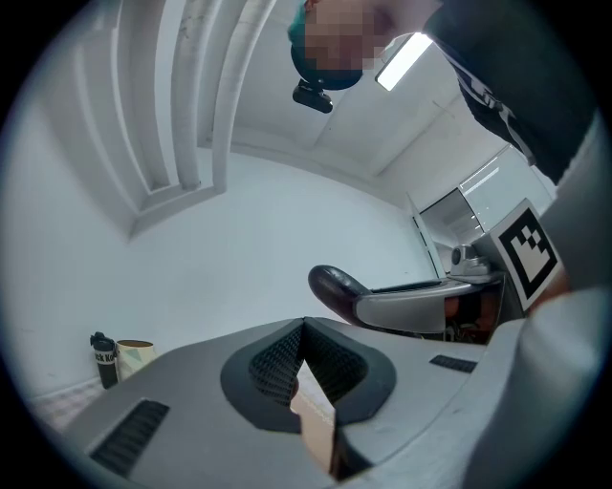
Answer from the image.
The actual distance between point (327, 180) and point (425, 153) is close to 1.6 meters.
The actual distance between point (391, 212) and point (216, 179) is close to 1.7 meters.
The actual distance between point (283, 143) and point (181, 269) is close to 1.4 meters.
